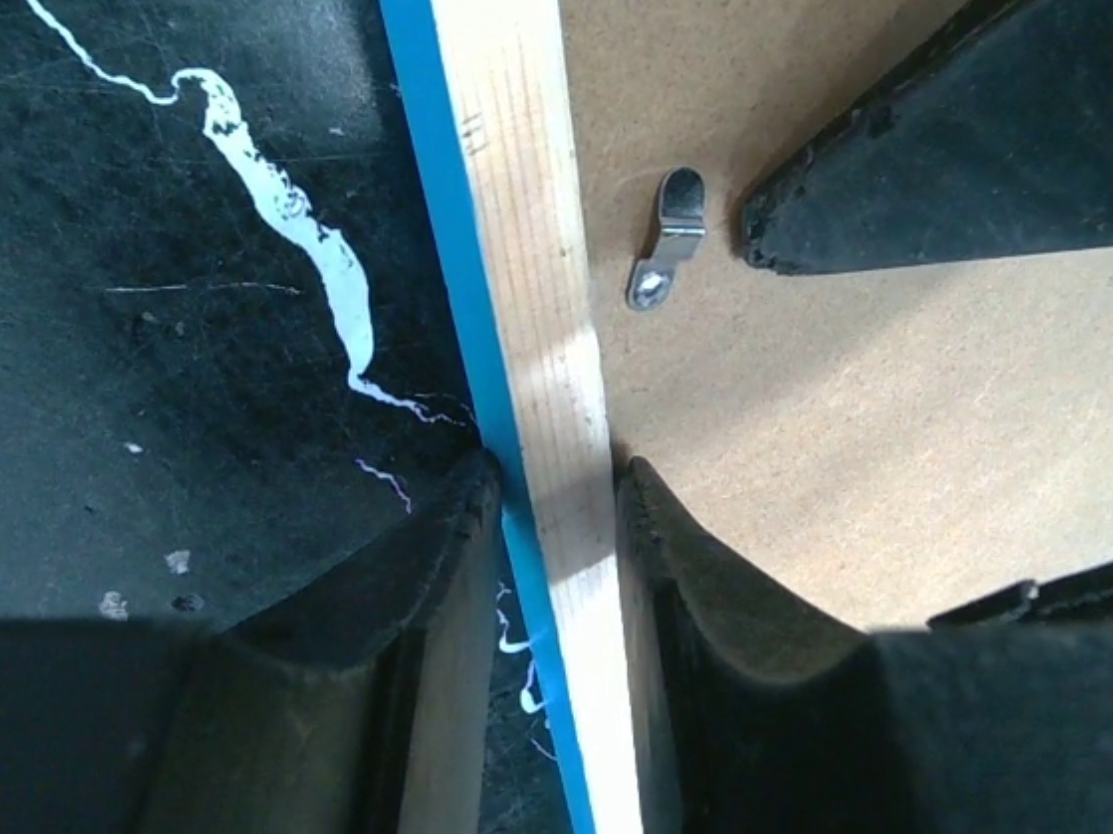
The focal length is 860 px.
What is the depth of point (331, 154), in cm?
11.0
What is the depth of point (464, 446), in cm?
14.6
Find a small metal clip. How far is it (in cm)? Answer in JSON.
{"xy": [681, 186], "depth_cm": 12.4}
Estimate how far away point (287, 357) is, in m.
0.122
